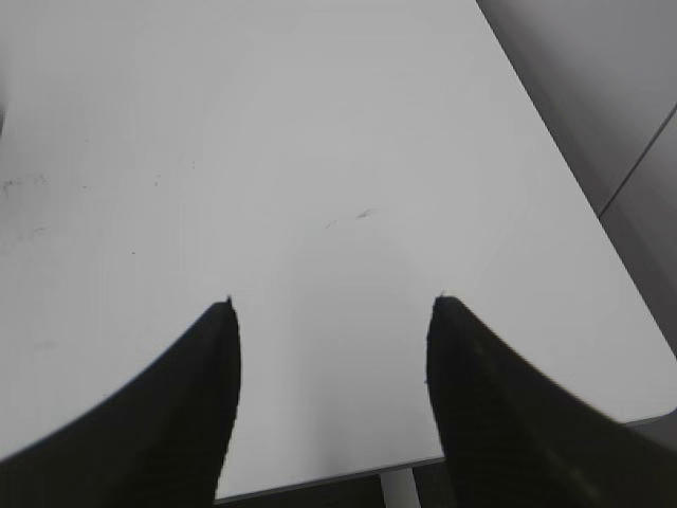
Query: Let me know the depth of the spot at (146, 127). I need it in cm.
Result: 44.1 cm
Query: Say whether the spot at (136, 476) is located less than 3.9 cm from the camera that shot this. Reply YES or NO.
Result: NO
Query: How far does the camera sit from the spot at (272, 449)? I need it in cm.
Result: 31.0 cm
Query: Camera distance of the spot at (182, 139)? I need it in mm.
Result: 434 mm
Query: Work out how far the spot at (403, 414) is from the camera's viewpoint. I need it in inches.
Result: 12.6 in
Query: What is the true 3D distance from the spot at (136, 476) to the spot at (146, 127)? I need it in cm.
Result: 42.2 cm
